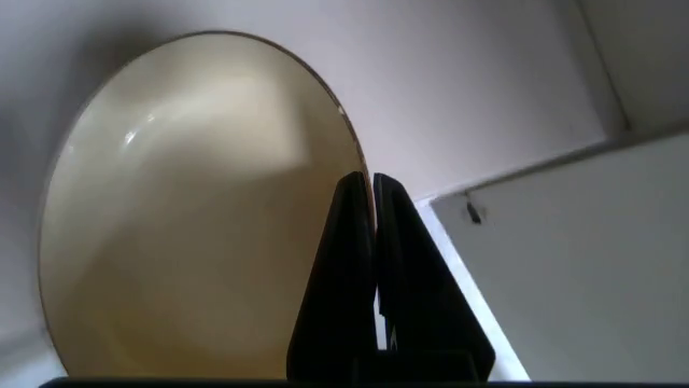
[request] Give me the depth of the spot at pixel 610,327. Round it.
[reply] 0.28 meters.
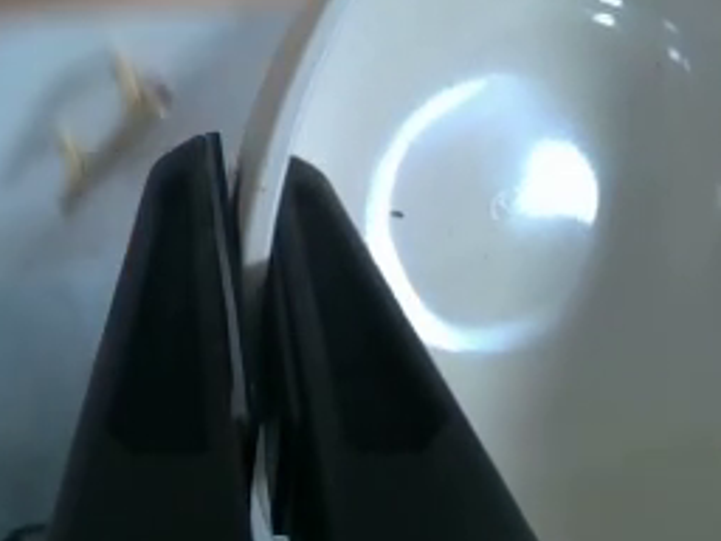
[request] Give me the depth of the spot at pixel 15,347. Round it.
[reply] 0.95 meters.
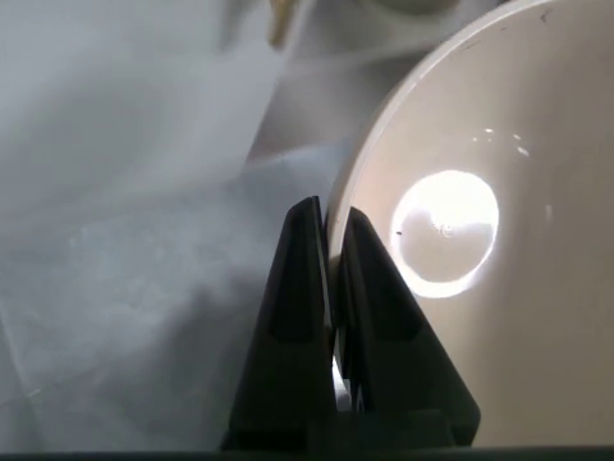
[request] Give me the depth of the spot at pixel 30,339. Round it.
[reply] 0.67 meters.
